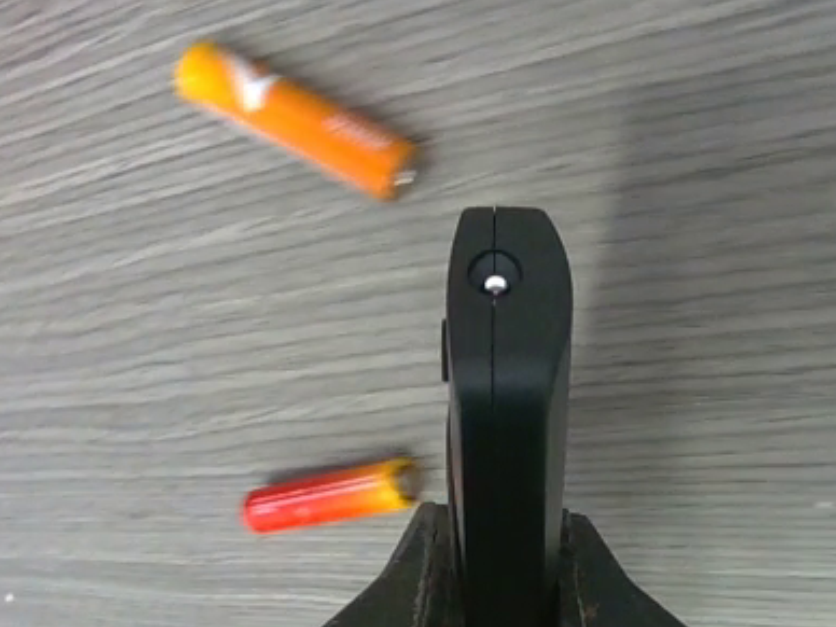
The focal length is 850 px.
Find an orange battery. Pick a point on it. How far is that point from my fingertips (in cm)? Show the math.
Where the fingertips would meet: pixel (511, 531), depth ~ 14.9 cm
Orange battery: pixel (214, 78), depth ~ 13.8 cm
Forward = object depth - fingertip depth = 13.8 - 14.9 = -1.1 cm
Right of the fingertips ~ -4.9 cm
Down from the fingertips ~ -7.6 cm
Straight-line distance = sqrt(forward**2 + right**2 + down**2) = sqrt((-1.1)**2 + (-4.9)**2 + (-7.6)**2) = 9.1 cm
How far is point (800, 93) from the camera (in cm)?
11.7
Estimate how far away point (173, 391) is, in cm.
18.9
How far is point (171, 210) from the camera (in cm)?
16.6
